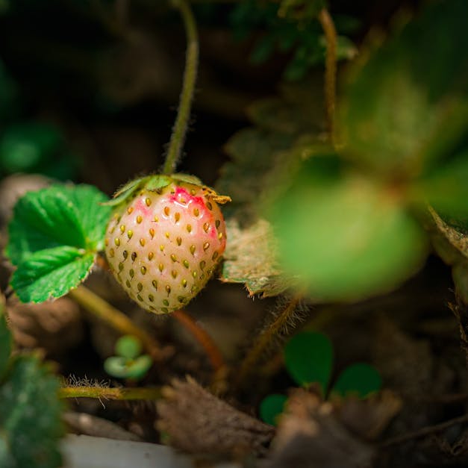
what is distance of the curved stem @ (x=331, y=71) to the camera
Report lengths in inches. 8.1in
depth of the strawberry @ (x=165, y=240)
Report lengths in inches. 7.0in
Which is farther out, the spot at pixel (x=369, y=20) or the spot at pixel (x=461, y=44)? the spot at pixel (x=369, y=20)
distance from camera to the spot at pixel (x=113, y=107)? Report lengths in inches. 11.0in
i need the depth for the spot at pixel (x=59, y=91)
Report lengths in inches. 11.4in
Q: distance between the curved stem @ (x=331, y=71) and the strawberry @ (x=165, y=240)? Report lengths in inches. 2.4in
